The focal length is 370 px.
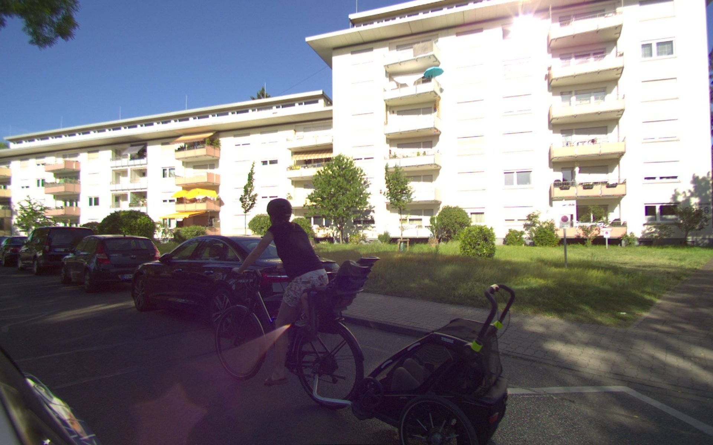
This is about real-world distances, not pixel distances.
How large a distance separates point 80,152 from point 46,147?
1179cm

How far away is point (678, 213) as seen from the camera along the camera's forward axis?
1100 inches

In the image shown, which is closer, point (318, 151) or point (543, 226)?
point (543, 226)

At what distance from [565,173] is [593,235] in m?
5.08

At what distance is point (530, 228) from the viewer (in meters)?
27.7

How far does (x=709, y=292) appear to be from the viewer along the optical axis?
799 centimetres

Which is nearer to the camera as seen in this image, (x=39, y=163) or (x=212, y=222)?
(x=212, y=222)

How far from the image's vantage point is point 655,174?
25.2m

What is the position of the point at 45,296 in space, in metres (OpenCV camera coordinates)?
(-7.90, 1.90, 9.57)

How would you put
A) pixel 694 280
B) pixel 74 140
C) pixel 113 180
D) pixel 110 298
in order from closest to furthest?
pixel 110 298 → pixel 694 280 → pixel 113 180 → pixel 74 140

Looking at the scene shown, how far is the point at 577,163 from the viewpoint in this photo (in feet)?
87.2

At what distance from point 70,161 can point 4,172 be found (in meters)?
13.9

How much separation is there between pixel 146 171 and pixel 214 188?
10.6 meters

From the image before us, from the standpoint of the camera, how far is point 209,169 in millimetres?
40379

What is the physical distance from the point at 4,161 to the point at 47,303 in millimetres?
58475

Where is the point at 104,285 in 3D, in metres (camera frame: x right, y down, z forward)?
(-6.12, 1.54, 9.18)

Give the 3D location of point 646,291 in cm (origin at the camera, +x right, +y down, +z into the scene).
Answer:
(629, 146, 789)

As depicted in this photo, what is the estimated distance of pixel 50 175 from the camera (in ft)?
153

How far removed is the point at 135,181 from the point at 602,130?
4748 centimetres

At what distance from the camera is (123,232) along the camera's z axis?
82.0ft

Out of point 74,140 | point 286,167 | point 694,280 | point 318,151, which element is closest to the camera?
point 694,280

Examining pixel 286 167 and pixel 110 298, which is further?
pixel 286 167

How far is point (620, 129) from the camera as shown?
25941mm
